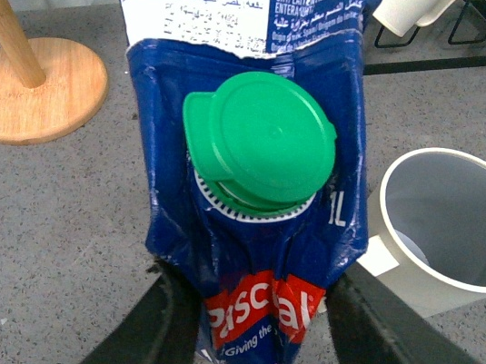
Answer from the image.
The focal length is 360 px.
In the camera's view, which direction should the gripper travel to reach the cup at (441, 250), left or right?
right
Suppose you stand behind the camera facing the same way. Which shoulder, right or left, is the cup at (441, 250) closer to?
right
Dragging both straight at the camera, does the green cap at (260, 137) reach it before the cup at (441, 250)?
yes
